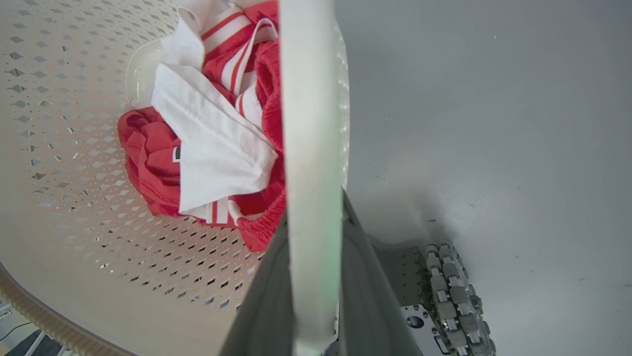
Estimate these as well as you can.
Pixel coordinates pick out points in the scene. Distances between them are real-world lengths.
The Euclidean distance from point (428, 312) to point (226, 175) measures 60.0 cm.
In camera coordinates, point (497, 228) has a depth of 64.3 cm.
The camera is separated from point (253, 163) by 18.1 cm.
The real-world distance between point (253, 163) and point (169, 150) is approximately 8.6 cm.
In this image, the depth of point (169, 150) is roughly 21.1 cm.
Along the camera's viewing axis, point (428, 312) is 56.3 cm out.
